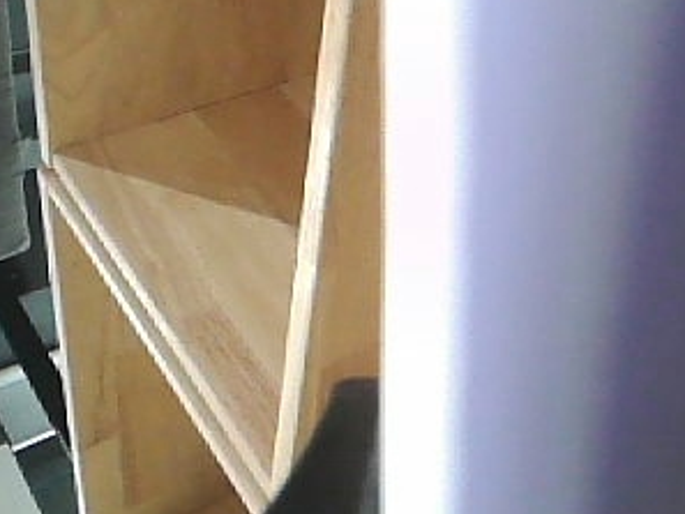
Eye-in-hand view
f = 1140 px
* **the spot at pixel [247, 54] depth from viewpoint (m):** 0.692
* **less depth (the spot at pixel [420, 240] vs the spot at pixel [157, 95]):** spot at pixel [420, 240]
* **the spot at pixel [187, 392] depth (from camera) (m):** 0.588
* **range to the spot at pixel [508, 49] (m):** 0.048
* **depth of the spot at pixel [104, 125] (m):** 0.674
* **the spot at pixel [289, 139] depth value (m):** 0.695
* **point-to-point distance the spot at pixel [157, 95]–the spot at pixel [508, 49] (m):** 0.648
